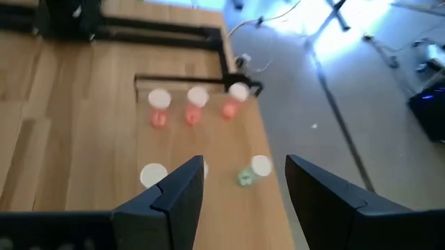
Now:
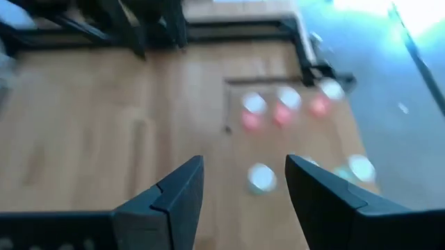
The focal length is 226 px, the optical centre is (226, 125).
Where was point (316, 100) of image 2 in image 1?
[226, 102]
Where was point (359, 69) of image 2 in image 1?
[281, 89]
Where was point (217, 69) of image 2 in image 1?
[135, 68]
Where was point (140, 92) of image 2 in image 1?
[35, 84]
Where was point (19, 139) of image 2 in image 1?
out of view
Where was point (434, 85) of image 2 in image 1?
[336, 107]
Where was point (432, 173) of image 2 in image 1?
hidden
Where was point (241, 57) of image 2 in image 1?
[163, 59]
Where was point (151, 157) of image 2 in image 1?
[40, 161]
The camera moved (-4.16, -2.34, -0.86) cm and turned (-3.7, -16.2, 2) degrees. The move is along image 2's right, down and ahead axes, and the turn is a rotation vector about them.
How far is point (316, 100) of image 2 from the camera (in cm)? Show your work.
Same point in image 1: (226, 102)
Lens distortion: small
With the camera's turn undone = (226, 102) rotated by (3.7, 16.2, -2) degrees = (291, 85)
Shift in x = 291 − 316 = -25 px
Pixels from centre = 291 − 226 = 65 px
Depth = (focal length × move right − pixels from centre × move ahead) / shift = (226 × (-4.16) − 65 × (-0.86)) / (-25) = (-940.16 − (-55.9)) / (-25) = -884.26 / (-25) = 35.4 cm
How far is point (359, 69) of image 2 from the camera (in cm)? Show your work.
Same point in image 1: (281, 89)
Lens distortion: small
With the camera's turn undone = (281, 89) rotated by (3.7, 16.2, -2) degrees = (355, 65)
Shift in x = 355 − 359 = -4 px, too small to triangulate
Depth ≈ 169.2 cm
